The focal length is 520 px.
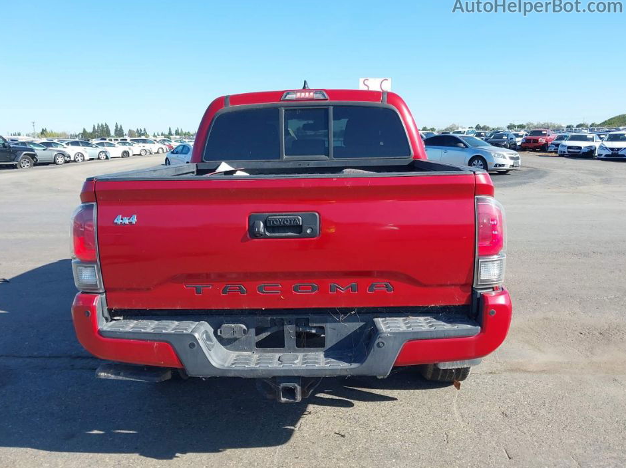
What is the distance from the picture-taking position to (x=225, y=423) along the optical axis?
11.6 ft

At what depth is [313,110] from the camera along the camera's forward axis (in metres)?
4.69

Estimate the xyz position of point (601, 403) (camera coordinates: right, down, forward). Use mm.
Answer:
(2040, 1203, 3730)

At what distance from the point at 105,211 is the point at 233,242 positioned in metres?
0.73

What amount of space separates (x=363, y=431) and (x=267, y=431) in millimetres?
628

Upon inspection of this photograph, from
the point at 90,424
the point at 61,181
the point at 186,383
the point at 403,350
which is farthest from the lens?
the point at 61,181

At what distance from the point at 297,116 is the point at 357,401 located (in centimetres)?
252

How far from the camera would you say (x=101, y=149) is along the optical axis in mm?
42881

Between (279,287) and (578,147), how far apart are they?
115ft

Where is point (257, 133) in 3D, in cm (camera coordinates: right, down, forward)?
(-51, -92, 472)

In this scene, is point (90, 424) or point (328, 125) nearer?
point (90, 424)

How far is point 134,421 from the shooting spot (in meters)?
3.57

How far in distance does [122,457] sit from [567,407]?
2.98 metres

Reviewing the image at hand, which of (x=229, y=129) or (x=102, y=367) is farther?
(x=229, y=129)

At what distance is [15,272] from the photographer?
7343mm

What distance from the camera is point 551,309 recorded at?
5.67 metres

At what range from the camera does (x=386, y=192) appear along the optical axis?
2.82 metres

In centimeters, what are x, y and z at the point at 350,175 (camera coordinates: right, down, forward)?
(21, -32, 283)

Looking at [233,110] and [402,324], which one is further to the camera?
[233,110]

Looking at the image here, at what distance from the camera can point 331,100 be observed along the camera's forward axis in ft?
15.3

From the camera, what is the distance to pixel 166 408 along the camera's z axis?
376cm

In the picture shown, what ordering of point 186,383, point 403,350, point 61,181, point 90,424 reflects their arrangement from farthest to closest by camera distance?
point 61,181
point 186,383
point 90,424
point 403,350

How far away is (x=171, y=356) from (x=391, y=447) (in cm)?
146
